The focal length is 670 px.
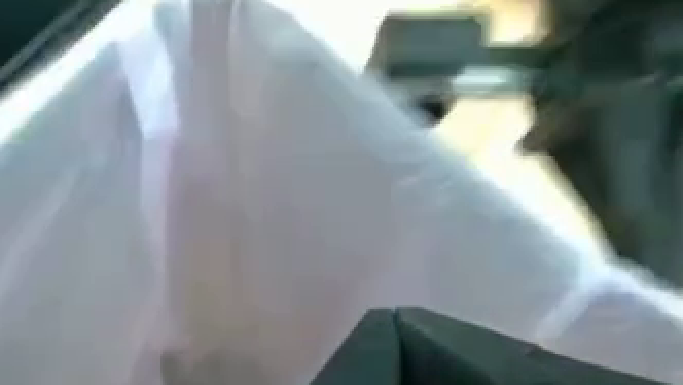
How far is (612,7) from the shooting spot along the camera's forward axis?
8.24 inches

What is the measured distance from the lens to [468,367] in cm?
7.2

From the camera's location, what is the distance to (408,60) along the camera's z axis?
7.89 inches

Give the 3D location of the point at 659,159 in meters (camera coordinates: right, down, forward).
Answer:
(0.100, -0.010, 0.211)

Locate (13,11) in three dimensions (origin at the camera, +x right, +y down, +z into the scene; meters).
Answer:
(-0.257, -0.141, 0.517)

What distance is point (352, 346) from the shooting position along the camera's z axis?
3.46 inches

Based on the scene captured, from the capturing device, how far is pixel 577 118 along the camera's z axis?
213mm

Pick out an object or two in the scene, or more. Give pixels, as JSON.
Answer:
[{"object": "pale pink liner", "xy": [182, 235]}]

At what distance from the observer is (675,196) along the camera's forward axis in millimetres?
211

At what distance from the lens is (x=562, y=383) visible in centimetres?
6.6

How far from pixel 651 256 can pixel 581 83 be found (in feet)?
0.192

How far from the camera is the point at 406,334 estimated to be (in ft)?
0.304
